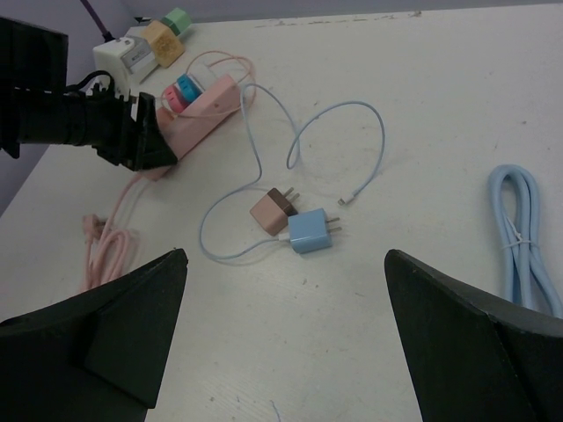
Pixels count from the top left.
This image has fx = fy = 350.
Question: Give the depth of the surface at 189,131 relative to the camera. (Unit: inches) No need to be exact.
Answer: 21

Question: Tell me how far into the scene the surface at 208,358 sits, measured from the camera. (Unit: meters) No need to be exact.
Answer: 0.39

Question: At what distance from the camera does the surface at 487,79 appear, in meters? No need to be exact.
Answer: 0.41

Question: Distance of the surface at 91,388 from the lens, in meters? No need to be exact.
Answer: 0.08

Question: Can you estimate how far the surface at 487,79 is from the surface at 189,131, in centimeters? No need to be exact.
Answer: 41

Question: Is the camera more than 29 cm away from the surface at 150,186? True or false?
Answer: true

